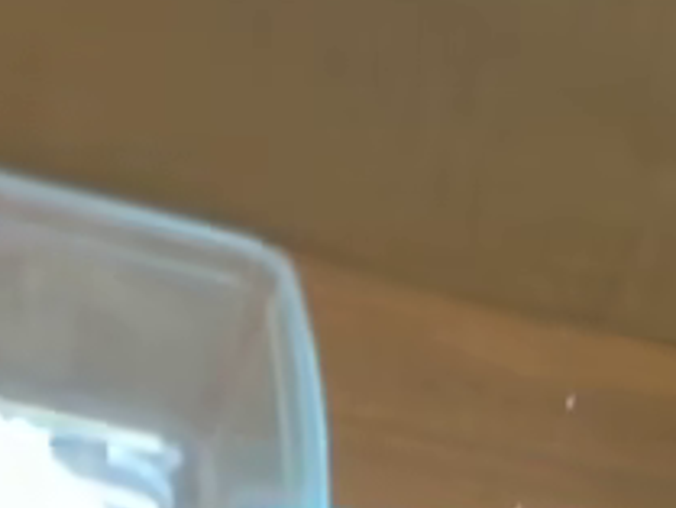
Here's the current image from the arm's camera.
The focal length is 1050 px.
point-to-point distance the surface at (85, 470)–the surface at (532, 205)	35 cm
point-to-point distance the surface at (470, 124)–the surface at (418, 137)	3 cm
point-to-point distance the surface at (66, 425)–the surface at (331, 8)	29 cm
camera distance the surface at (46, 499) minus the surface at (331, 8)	-24 cm
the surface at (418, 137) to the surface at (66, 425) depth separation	20 cm
